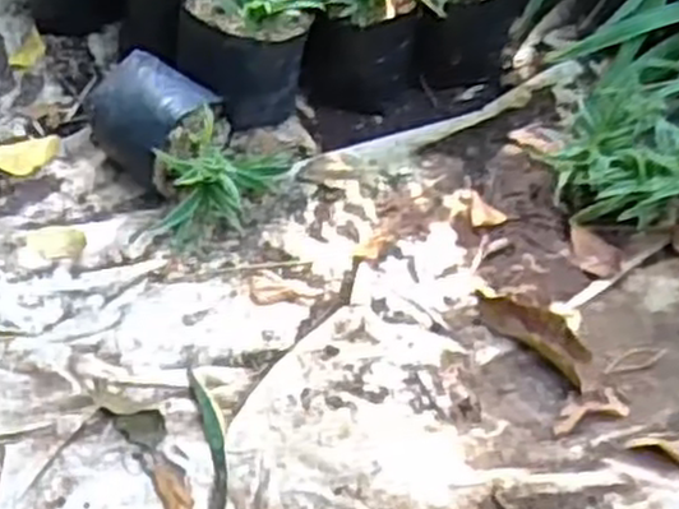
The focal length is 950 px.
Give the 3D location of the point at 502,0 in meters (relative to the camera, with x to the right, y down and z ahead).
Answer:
(0.172, -0.280, 1.146)

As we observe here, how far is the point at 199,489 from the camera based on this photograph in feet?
2.59

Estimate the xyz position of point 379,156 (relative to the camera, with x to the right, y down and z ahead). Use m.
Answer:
(0.040, -0.108, 1.100)

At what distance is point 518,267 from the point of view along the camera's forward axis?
1.01 metres

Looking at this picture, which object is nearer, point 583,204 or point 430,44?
point 583,204

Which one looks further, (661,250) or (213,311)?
(661,250)

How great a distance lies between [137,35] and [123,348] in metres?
0.45

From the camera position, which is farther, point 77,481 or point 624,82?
point 624,82

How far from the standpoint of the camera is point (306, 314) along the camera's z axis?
0.94 m

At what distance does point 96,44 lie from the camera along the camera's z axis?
3.933 feet

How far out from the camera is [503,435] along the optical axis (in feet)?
2.86

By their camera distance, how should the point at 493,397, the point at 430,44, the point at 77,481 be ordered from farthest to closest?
the point at 430,44, the point at 493,397, the point at 77,481

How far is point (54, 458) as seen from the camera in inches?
30.94

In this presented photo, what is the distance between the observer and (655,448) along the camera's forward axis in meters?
0.87

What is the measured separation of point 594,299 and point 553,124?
220mm

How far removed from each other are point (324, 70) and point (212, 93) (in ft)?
0.54

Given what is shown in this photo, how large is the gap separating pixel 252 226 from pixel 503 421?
12.65 inches

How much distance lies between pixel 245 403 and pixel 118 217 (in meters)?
0.27

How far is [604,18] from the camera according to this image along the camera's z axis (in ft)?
3.75

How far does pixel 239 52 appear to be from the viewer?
100.6cm

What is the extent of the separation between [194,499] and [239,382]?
0.13 metres

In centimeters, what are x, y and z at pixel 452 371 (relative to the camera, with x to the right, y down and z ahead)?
(10.1, 11.0, 91.4)

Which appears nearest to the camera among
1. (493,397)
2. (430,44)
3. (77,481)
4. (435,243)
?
(77,481)
